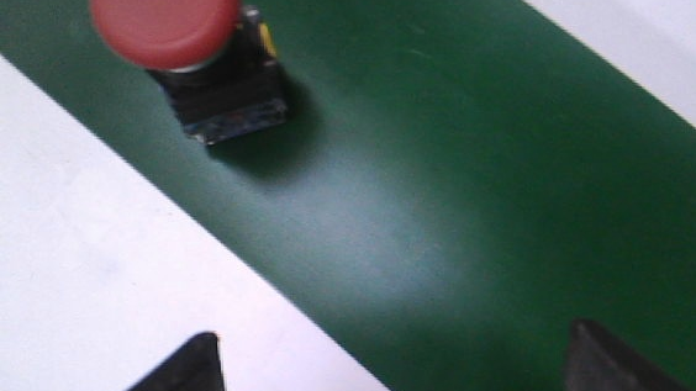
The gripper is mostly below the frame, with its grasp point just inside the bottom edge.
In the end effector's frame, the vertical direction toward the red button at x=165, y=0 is up.
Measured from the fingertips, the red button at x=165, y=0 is 105 mm away.
